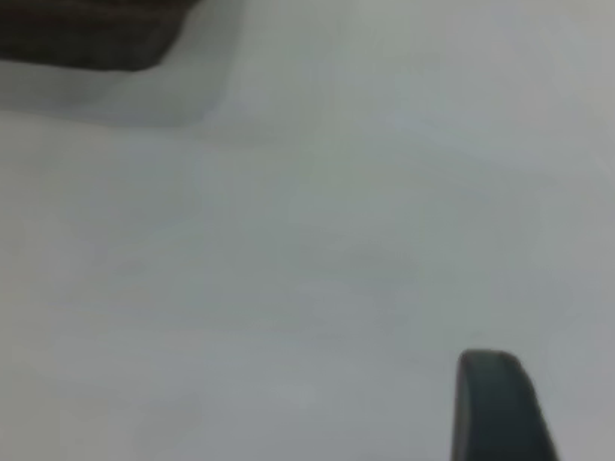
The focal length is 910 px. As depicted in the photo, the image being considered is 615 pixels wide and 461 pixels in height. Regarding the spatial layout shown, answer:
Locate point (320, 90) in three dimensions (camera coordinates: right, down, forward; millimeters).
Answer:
(8, -82, 530)

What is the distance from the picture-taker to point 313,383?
444 mm

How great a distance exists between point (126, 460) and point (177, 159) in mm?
166

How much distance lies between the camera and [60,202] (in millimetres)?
485

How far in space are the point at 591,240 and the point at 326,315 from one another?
14.9 centimetres

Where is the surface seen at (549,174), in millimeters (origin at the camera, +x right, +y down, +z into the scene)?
(135, -31, 510)

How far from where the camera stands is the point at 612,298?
1.559 feet

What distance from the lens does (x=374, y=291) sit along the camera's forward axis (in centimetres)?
47.0

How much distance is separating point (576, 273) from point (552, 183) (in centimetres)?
5.5

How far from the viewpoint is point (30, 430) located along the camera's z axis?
427 mm

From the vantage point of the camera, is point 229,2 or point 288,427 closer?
point 288,427

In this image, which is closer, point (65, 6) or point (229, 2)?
point (65, 6)

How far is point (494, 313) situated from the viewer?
0.467m

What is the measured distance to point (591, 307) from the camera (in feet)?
1.549

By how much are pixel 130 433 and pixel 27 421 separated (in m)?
0.048

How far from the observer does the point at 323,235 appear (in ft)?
1.588

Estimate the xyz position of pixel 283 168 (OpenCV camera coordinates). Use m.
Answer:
(-0.013, -0.034, 0.503)

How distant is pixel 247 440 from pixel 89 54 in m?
0.228

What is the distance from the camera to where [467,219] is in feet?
1.619

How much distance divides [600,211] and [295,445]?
0.210 meters

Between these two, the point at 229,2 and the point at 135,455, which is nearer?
the point at 135,455
